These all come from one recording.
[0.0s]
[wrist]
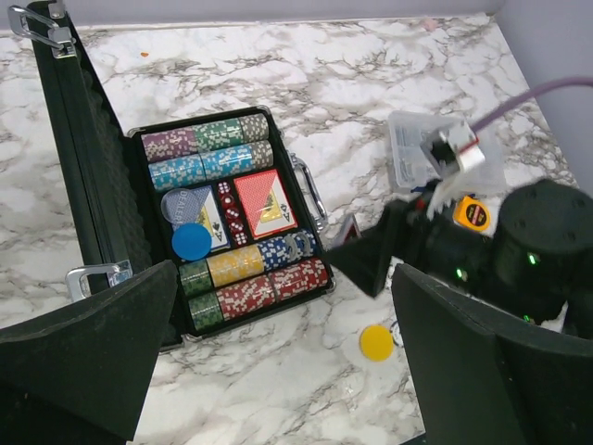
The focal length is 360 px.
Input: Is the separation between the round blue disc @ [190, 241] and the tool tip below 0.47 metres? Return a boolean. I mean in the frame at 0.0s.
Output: true
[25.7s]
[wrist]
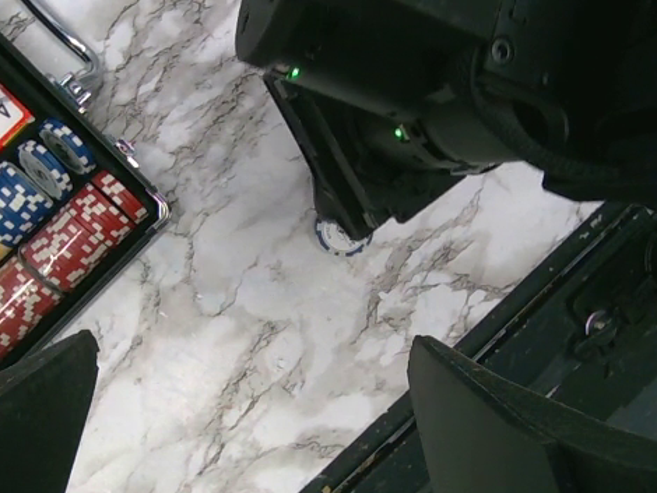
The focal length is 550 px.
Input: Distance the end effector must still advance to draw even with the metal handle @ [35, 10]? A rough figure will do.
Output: 0.28 metres.
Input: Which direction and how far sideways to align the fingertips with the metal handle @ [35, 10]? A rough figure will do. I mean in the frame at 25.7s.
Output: Best guess: 0.15 metres left.
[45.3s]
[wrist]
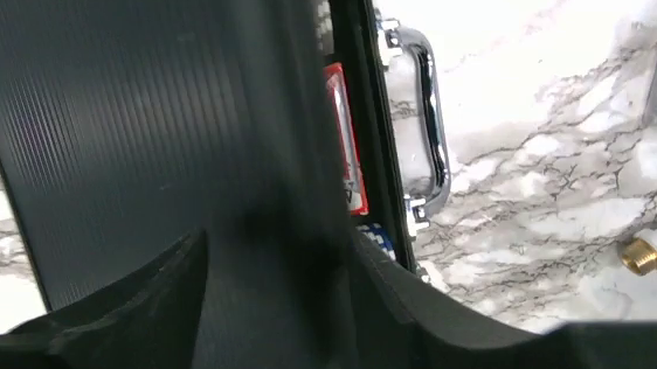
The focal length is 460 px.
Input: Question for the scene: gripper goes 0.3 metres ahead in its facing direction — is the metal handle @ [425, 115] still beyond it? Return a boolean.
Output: false
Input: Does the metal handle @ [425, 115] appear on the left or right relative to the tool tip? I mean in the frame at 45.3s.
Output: I'm going with right.
